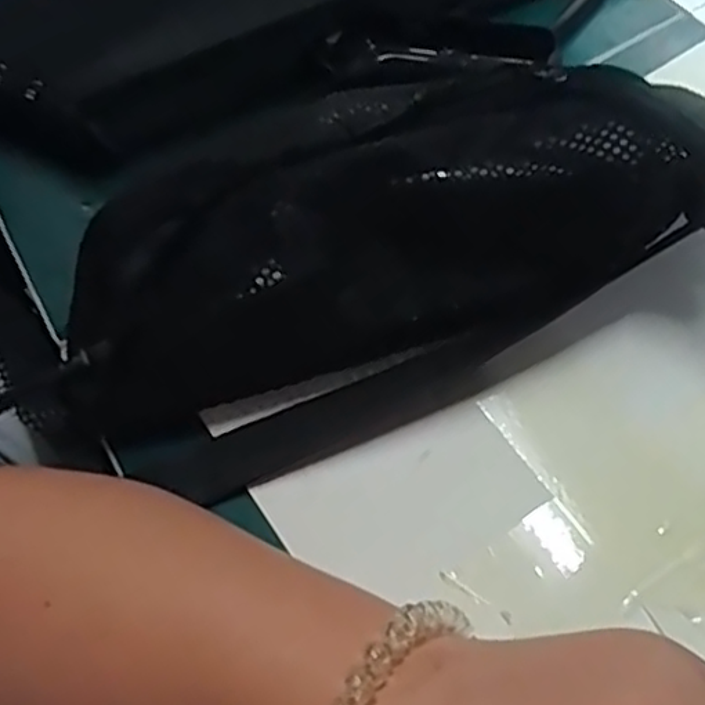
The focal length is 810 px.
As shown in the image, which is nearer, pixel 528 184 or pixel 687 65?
pixel 528 184

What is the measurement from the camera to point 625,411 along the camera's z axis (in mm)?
296

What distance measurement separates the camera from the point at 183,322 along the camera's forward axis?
31.3cm

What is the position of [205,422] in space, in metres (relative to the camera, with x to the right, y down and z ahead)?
(-0.055, 0.026, 0.324)

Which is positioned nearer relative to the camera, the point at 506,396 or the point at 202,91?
the point at 506,396

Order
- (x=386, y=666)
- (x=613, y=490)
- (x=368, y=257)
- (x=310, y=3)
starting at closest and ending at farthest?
(x=386, y=666)
(x=613, y=490)
(x=368, y=257)
(x=310, y=3)

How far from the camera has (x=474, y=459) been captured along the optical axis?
0.982 feet

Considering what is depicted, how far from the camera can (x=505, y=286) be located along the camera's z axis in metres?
0.317

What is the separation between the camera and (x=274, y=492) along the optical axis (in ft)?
1.009

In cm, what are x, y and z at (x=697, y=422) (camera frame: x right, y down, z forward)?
(12.8, 2.6, 28.9)

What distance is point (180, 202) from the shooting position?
0.302 metres

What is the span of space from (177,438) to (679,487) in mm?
188

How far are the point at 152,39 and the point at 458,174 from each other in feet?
0.577

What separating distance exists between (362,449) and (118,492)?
0.085 m

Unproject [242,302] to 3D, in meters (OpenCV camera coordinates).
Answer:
(-0.040, -0.019, 0.314)

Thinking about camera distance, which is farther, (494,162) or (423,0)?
(423,0)

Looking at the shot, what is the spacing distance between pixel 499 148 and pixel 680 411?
0.120 meters

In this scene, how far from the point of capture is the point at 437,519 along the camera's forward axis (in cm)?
29.2

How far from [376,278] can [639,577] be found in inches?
5.70

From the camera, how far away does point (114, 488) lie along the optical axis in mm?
284

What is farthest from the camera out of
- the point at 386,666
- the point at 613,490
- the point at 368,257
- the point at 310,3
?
the point at 310,3

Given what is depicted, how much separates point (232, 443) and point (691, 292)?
19.0 cm

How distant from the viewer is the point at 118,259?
30.7cm
